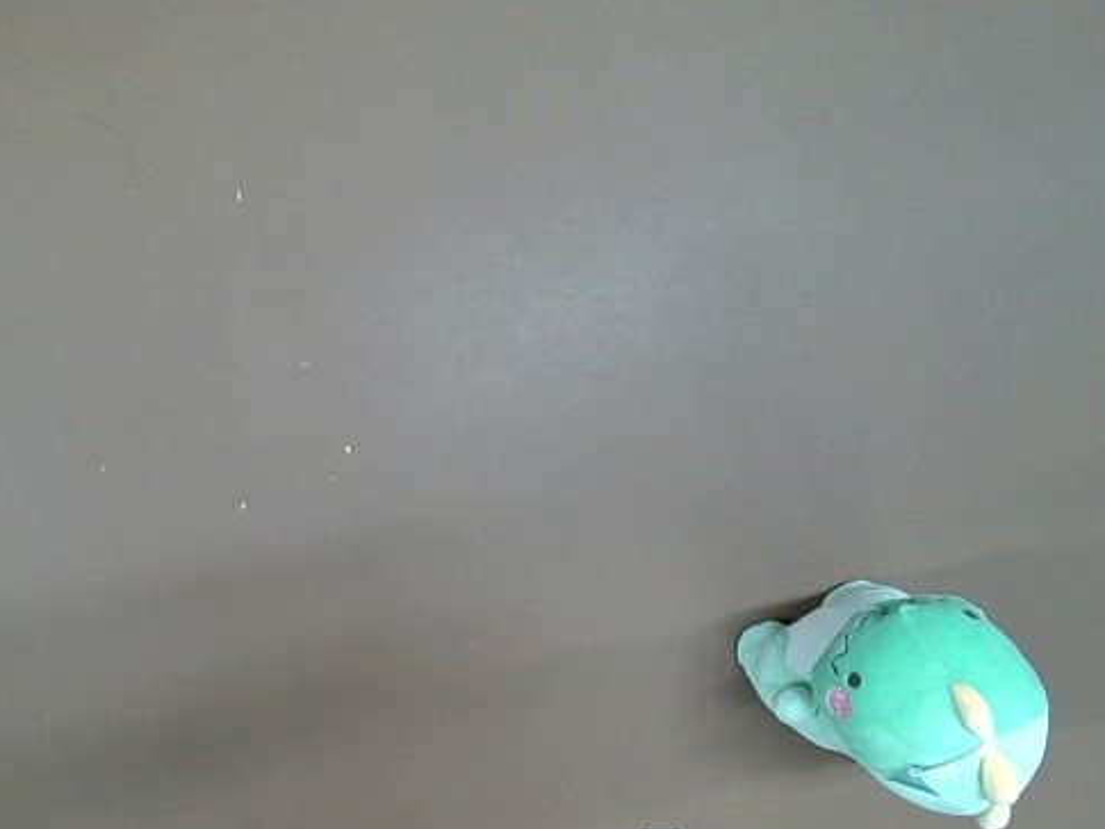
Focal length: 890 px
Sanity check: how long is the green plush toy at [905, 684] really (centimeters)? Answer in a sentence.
The longest measurement of the green plush toy at [905, 684] is around 15.1 cm.
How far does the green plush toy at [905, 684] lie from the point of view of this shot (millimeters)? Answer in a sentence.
From where the picture was taken, the green plush toy at [905, 684] is about 428 mm away.
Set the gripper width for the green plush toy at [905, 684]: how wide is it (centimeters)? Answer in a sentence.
The estimated width of the green plush toy at [905, 684] is 9.8 cm.
